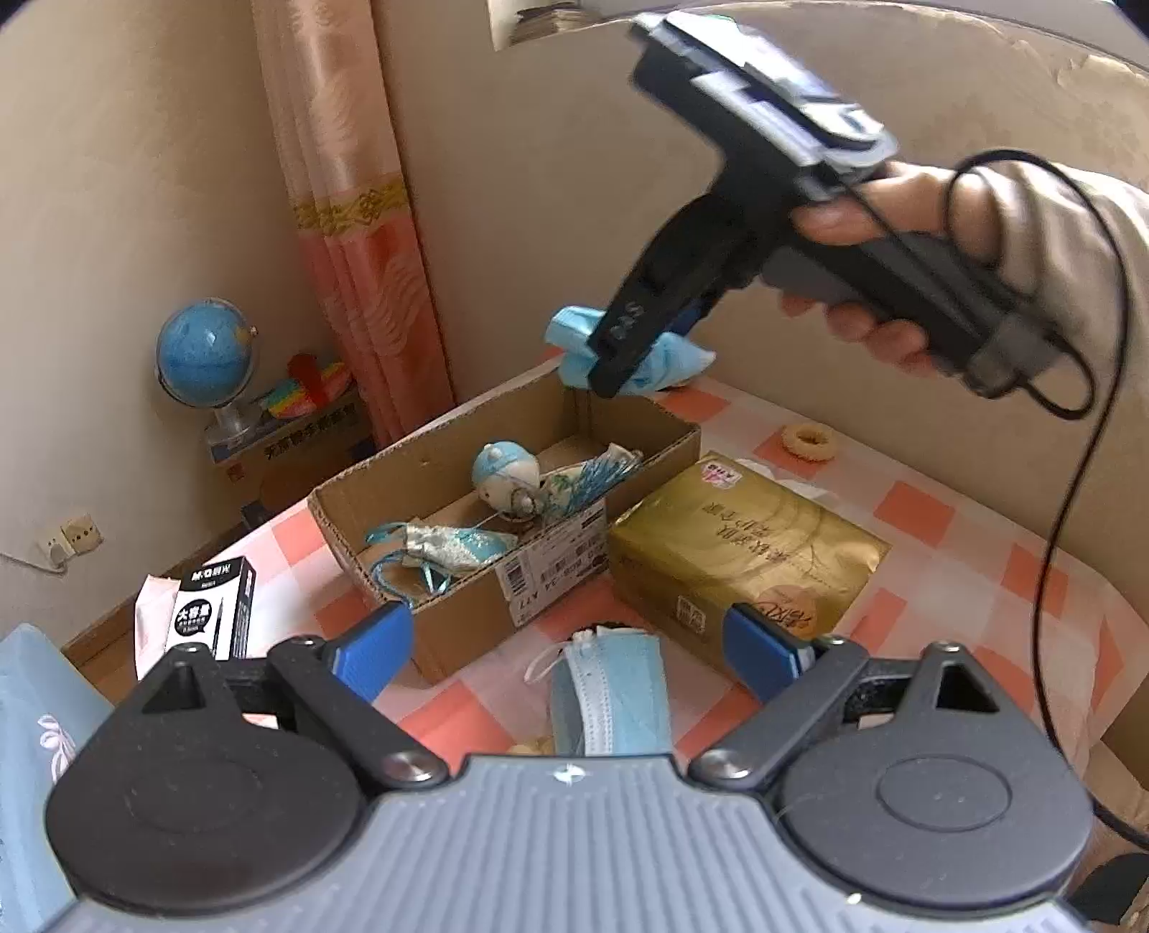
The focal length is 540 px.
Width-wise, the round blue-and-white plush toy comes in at 4.6 cm.
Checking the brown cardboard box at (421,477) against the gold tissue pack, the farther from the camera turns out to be the brown cardboard box.
